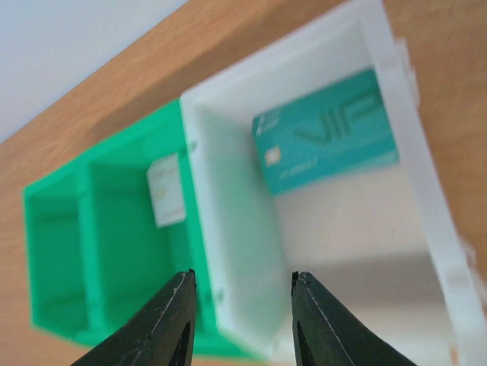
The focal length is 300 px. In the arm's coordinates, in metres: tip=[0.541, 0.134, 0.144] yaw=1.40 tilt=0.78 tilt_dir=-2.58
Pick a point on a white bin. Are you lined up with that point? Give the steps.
White bin: at (373, 232)
Going straight down, the gripper lands at: (348, 246)
Offset right in the image ≈ 0.016 m
Offset up in the image ≈ 0.010 m
Image right, in the arm's axes = (cos(yaw), sin(yaw)) = (cos(1.40), sin(1.40)) = (0.170, 0.985)
Image up, in the arm's axes = (-sin(yaw), cos(yaw)) = (-0.985, 0.170)
Move = offset right · image right + offset up · image up = 0.016 · (0.170, 0.985) + 0.010 · (-0.985, 0.170) = (-0.007, 0.017) m
New position = tip + move = (0.541, 0.134) + (-0.007, 0.017) = (0.534, 0.151) m
Distance to move = √((-0.007)² + 0.017²) = 0.018 m
Lined up (within 0.02 m)? 0.018 < 0.02, so yes
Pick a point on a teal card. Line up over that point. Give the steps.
Teal card: at (333, 131)
Going straight down, the gripper lands at: (348, 246)
Offset right in the image ≈ 0.000 m
Offset up in the image ≈ 0.073 m
Image right, in the arm's axes = (cos(yaw), sin(yaw)) = (cos(1.40), sin(1.40)) = (0.170, 0.985)
Image up, in the arm's axes = (-sin(yaw), cos(yaw)) = (-0.985, 0.170)
Move = offset right · image right + offset up · image up = 0.000 · (0.170, 0.985) + 0.073 · (-0.985, 0.170) = (-0.072, 0.012) m
New position = tip + move = (0.541, 0.134) + (-0.072, 0.012) = (0.469, 0.146) m
Distance to move = √((-0.072)² + 0.012²) = 0.073 m
Lined up before the move (within 0.02 m)? 0.073 ≥ 0.02, so no
